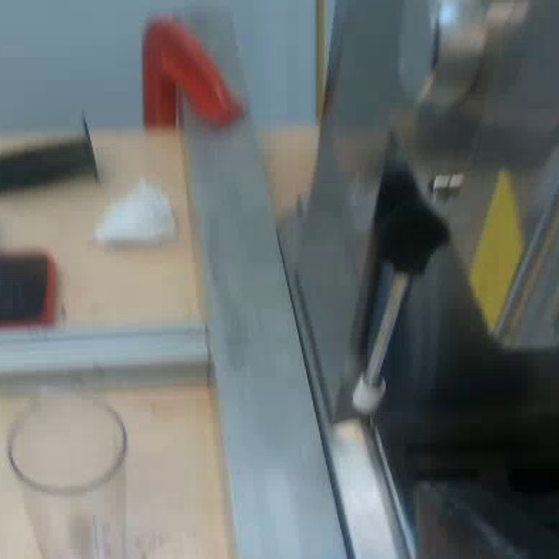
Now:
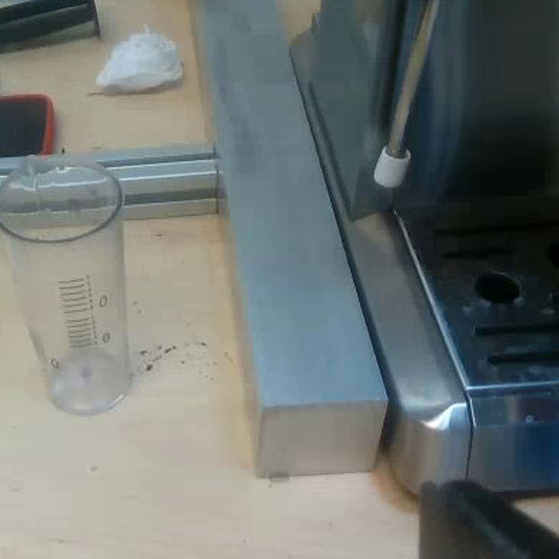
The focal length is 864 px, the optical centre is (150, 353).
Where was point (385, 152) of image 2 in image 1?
[362, 379]
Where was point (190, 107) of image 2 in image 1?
[183, 264]
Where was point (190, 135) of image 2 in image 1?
[183, 298]
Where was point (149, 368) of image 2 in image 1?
[145, 557]
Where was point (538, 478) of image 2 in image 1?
out of view
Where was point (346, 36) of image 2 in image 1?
[329, 259]
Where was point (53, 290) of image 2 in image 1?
[60, 528]
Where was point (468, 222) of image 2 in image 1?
[438, 438]
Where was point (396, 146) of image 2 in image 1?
[373, 380]
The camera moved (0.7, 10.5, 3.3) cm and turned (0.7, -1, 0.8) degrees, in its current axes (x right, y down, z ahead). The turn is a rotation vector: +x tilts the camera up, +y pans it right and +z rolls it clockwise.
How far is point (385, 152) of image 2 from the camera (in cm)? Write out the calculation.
Same point in image 1: (362, 379)
Lens distortion: small
With the camera's turn undone = (362, 379) rotated by (-0.7, 1, -0.8) degrees = (379, 387)
Parallax in y = 387 - 152 = 235 px
Pixels from centre = 387 - 353 = 34 px
Depth = (focal length * move down - pixels from centre * move ahead) / parallax = (864 * 10.5 - 34 * 3.3) / 235 = (9072 - 112.2) / 235 = 8959.8 / 235 = 38.1 cm
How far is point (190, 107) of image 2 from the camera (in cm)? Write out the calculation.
Same point in image 1: (183, 264)
Lens distortion: small
With the camera's turn undone = (183, 264) rotated by (-0.7, 1, -0.8) degrees = (197, 274)
Parallax in y = 274 - 107 = 167 px
Pixels from centre = 274 - 353 = -79 px
Depth = (focal length * move down - pixels from centre * move ahead) / parallax = (864 * 10.5 - (-79) * 3.3) / 167 = (9072 - (-260.7)) / 167 = 9332.7 / 167 = 55.9 cm
